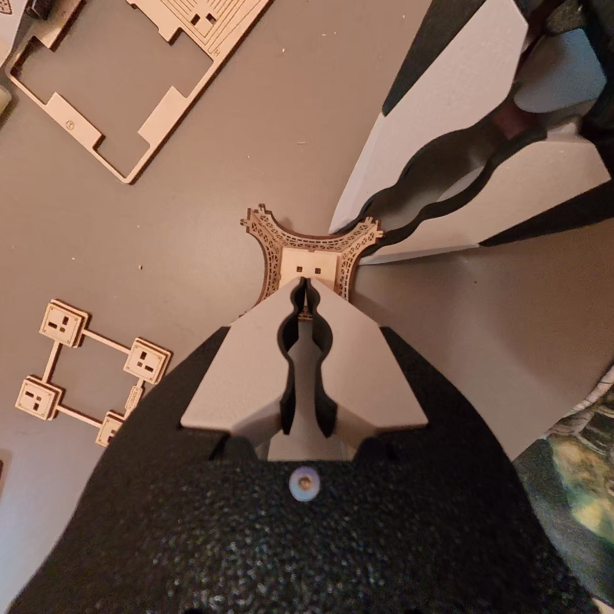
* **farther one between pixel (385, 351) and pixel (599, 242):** Pixel (599, 242)
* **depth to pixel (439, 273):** 6 inches
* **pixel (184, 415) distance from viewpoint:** 3 inches
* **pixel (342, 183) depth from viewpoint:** 6 inches
